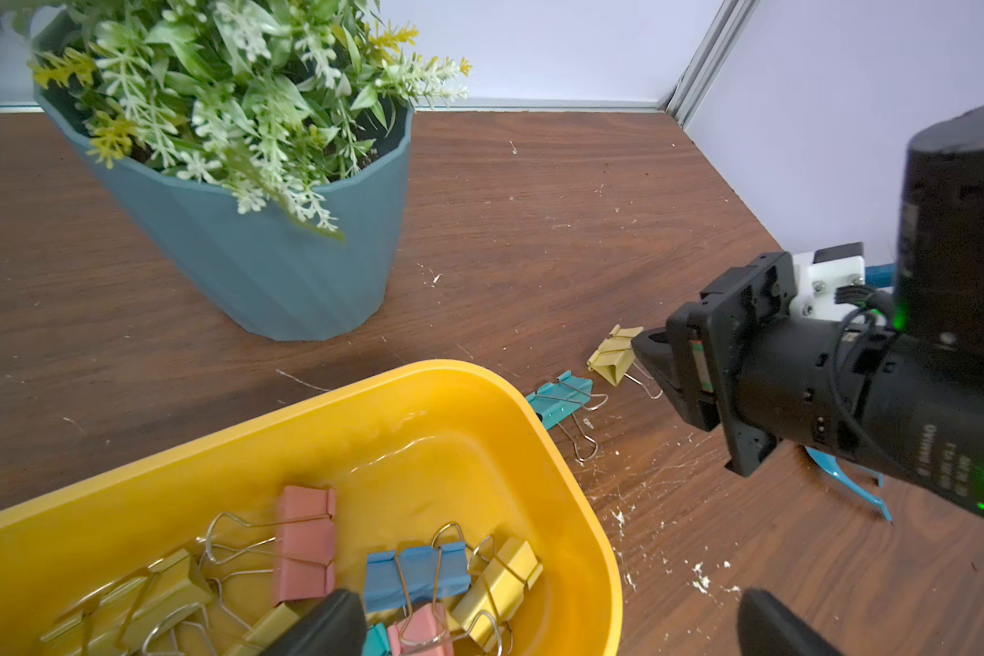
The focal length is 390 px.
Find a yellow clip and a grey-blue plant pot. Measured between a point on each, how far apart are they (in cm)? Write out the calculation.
Yellow clip: at (496, 593), depth ~ 20.4 cm
Grey-blue plant pot: at (299, 285), depth ~ 19.5 cm
Gap in the image plane ~ 17.8 cm
Depth gap = 20.4 - 19.5 = 0.9 cm
Straight-line distance = sqrt(gap in the image plane**2 + depth gap**2) = sqrt(17.8**2 + 0.9**2) = 17.8 cm
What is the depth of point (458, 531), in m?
0.229
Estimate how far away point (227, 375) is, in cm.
22.9
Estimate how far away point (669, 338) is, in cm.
20.0
